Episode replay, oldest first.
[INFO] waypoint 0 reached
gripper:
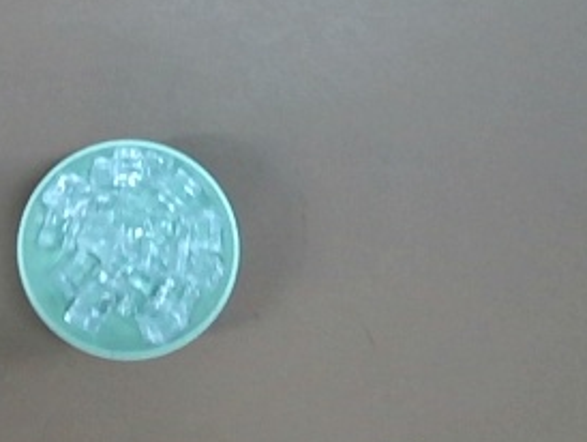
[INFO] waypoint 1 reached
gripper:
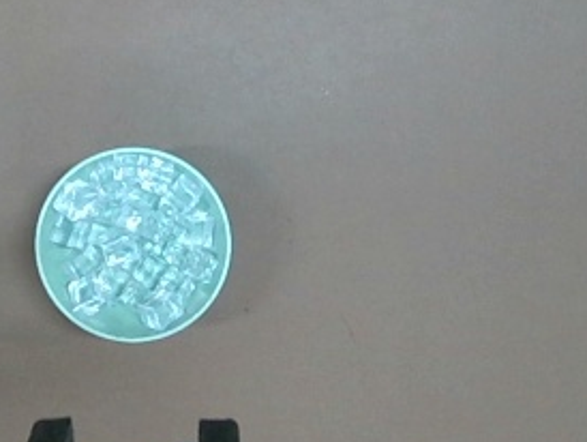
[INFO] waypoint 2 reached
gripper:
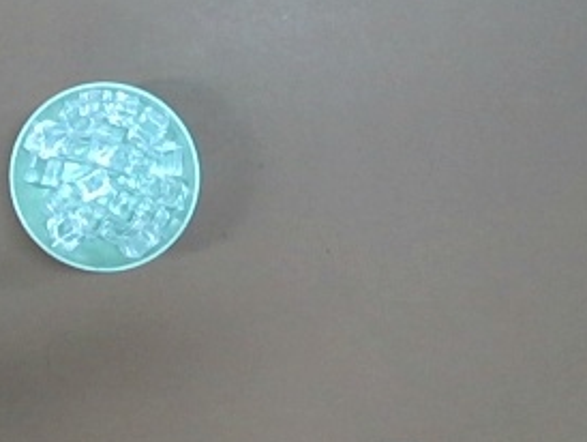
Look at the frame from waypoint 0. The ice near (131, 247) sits 52.9 cm from the camera.
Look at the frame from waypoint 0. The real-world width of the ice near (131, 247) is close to 11.1 cm.
